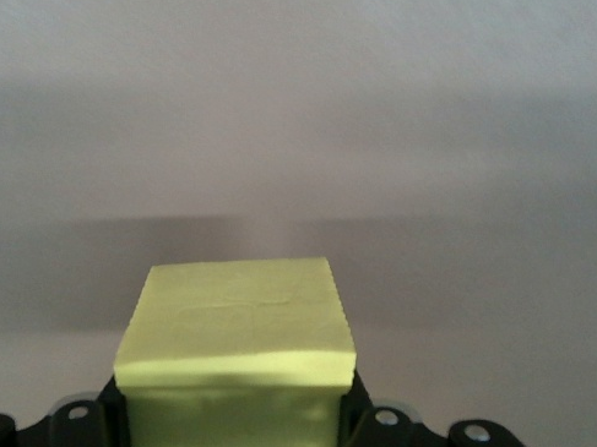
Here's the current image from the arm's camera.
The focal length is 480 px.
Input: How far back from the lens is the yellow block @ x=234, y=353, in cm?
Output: roughly 12.1 centimeters
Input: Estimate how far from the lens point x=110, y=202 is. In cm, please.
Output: roughly 25.4 centimeters
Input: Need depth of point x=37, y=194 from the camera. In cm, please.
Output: roughly 24.8 centimeters
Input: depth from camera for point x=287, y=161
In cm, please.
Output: roughly 25.4 centimeters
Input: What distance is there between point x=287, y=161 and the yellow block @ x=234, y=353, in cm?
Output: roughly 15.0 centimeters
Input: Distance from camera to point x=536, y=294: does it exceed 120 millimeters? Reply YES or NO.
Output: YES
